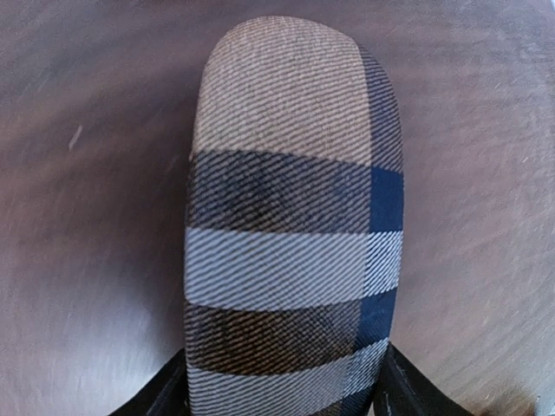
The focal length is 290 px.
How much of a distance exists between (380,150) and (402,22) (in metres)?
0.083

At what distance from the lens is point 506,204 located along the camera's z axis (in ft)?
0.429

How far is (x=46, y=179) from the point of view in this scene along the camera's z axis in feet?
0.273

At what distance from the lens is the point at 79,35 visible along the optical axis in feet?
0.266

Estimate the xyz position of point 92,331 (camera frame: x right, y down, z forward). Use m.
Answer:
(-0.073, 0.048, 0.090)

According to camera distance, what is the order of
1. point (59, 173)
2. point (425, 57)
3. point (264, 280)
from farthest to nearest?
point (425, 57) → point (59, 173) → point (264, 280)

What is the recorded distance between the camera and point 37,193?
0.083m

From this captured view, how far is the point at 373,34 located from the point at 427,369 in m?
0.166

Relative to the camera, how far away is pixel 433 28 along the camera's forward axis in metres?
0.113

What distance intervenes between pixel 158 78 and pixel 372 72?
7.1cm

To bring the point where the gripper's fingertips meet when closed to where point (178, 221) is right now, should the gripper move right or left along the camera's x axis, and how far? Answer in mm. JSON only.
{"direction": "left", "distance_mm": 37}

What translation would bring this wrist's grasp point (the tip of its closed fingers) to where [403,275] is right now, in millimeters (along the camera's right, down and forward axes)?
(51, -25, 25)

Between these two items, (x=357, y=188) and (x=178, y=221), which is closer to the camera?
(x=357, y=188)

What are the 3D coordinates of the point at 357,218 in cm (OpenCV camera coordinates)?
(1.8, 0.3, 6.9)

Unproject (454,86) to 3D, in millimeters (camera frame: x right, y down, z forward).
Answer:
(84, -58, 117)

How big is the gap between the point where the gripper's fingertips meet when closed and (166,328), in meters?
0.046

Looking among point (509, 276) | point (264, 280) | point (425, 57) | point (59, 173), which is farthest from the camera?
point (509, 276)

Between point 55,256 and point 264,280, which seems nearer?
point 264,280

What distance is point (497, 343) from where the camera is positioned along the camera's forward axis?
141 millimetres

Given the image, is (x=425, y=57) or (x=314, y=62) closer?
(x=314, y=62)

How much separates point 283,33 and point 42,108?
0.091 metres

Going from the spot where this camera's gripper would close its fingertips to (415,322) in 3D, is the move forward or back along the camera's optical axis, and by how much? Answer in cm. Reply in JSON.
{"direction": "forward", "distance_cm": 2.9}

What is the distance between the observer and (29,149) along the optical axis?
8.0 cm

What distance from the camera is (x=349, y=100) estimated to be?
0.234 feet

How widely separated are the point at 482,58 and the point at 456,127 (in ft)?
0.173

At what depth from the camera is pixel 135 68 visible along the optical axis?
88mm
